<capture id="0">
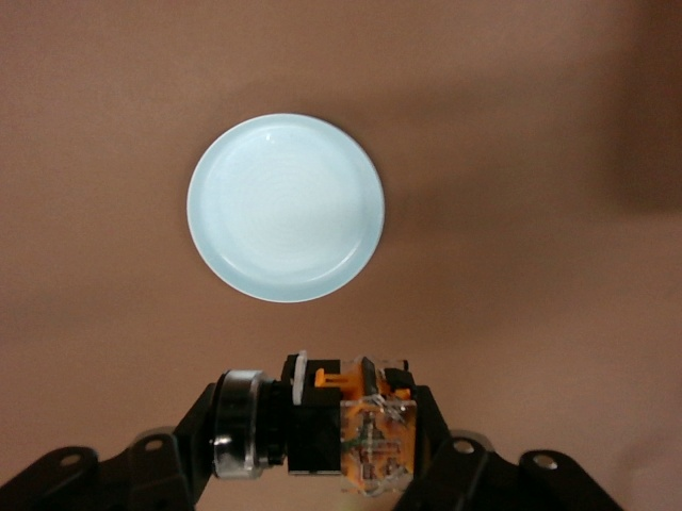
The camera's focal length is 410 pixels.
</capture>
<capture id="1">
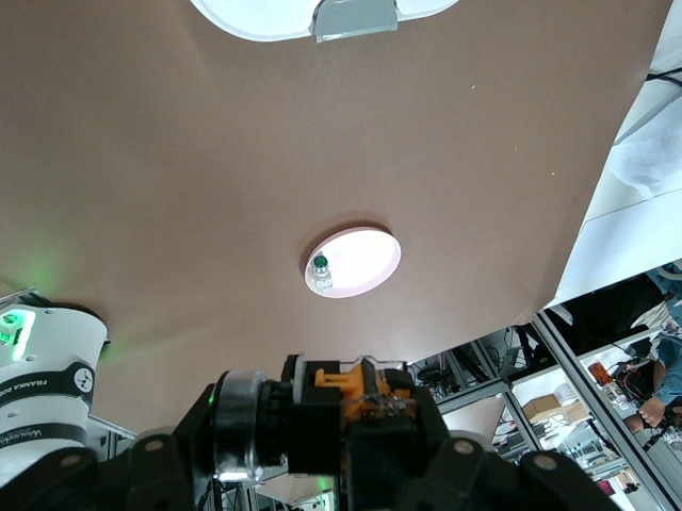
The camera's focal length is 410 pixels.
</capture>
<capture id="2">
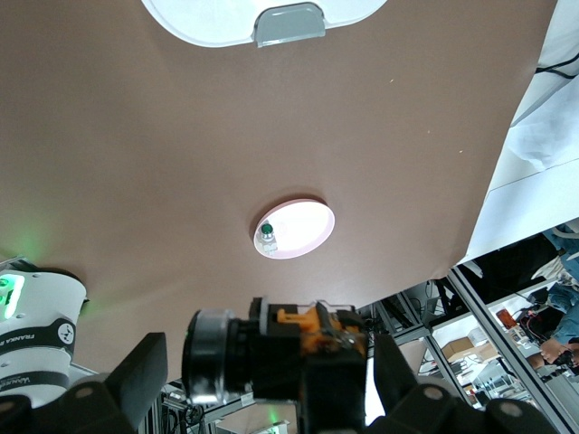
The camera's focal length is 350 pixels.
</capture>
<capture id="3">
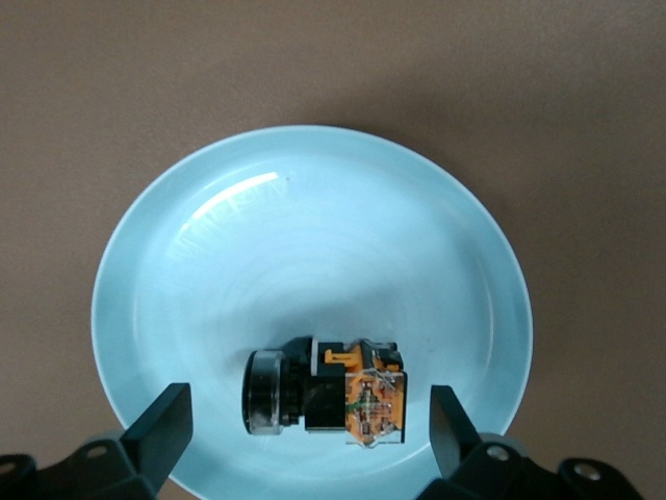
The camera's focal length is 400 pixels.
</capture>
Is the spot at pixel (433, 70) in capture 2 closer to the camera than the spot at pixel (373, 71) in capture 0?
Nope

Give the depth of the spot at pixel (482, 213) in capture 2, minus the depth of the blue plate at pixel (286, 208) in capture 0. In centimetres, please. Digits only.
60.8

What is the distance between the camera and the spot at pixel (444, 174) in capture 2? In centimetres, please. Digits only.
81.0

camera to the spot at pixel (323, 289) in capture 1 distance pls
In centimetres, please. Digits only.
78.9

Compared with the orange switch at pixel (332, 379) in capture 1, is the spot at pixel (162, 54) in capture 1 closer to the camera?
Nope

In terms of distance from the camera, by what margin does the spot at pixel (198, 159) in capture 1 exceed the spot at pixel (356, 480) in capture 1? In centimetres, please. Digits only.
40.3

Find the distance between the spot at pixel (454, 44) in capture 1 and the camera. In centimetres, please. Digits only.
50.8

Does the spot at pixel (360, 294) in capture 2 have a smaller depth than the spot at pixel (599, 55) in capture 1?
Nope

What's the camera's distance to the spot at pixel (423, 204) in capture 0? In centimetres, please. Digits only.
42.5

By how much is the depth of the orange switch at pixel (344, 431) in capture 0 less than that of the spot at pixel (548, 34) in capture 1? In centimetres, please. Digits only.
40.9

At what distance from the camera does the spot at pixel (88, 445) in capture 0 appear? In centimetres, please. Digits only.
49.5

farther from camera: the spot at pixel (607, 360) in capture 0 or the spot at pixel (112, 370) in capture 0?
spot at pixel (607, 360) in capture 0

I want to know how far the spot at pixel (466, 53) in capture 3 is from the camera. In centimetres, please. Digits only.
15.6

